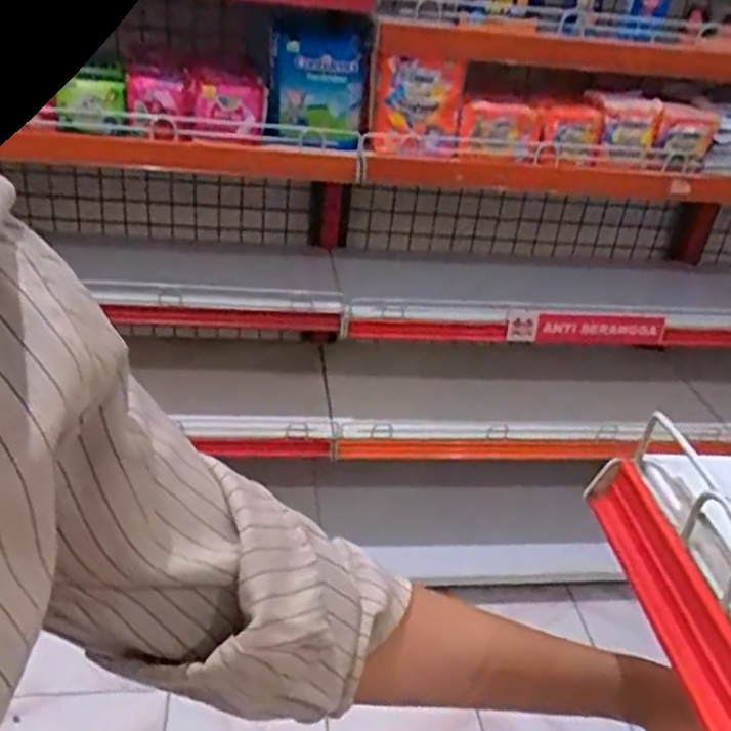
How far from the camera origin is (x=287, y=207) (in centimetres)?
155.7

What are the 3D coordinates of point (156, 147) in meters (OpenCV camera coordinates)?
(-0.318, -0.330, 1.141)

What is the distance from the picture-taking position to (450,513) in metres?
1.971

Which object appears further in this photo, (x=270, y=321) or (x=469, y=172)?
(x=270, y=321)

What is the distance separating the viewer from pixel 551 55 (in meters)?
1.031

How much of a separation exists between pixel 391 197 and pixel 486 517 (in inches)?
34.26

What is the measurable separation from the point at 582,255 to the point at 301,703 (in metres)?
1.590

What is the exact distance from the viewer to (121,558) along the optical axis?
287 mm

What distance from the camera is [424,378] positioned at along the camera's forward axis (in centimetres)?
189.9

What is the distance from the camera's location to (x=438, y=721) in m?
1.242

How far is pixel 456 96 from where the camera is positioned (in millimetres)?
1185

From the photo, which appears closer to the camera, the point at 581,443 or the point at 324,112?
the point at 324,112

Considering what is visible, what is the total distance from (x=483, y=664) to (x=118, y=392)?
0.261m

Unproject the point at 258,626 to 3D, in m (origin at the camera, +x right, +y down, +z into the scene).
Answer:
(-0.043, 0.106, 0.306)

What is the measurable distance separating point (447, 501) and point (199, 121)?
1183 millimetres

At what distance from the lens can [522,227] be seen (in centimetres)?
169.0

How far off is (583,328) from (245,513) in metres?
1.183

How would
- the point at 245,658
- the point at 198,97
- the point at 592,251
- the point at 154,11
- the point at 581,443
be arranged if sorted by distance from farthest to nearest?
the point at 592,251
the point at 581,443
the point at 154,11
the point at 198,97
the point at 245,658

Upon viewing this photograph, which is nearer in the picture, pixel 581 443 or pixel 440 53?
pixel 440 53

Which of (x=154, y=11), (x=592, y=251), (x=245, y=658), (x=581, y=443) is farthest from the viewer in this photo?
(x=592, y=251)

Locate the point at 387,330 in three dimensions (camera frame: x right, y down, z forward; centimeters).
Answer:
(4.0, -6.5, 137.6)

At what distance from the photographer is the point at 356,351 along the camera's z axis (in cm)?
197.7

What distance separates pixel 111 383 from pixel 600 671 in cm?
33.5
